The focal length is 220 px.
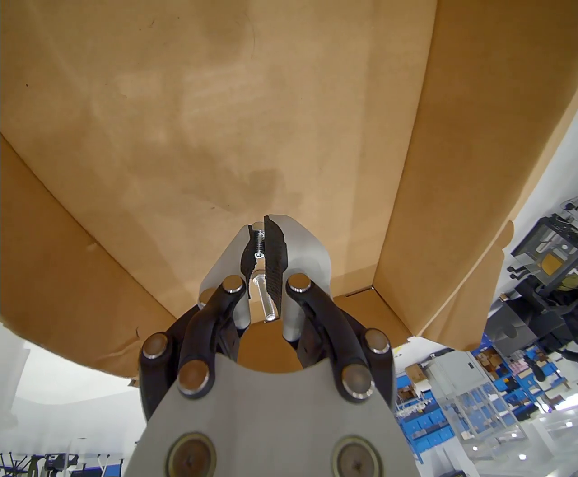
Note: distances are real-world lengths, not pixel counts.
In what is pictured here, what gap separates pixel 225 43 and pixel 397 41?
0.264 ft

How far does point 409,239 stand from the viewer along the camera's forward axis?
0.550 ft

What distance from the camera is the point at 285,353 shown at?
21.1 centimetres

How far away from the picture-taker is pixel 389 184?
0.154 meters

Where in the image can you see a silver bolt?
[268,301]

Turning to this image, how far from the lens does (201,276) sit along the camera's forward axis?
16.7cm

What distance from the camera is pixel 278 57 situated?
9.2cm

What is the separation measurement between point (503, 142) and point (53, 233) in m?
0.210

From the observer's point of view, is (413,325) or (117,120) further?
(413,325)

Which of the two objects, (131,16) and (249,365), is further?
(249,365)

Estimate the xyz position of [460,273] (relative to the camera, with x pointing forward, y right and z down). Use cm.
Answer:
(13.5, 12.0, 2.8)

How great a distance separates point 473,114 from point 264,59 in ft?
0.330

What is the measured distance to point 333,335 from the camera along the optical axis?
6.9 centimetres

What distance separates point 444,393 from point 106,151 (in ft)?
21.898

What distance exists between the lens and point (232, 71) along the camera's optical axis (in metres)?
0.091

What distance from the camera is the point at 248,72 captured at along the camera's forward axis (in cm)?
9.3

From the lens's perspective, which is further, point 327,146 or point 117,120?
point 327,146

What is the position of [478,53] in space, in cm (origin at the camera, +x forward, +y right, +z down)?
(8.3, 8.7, -7.7)
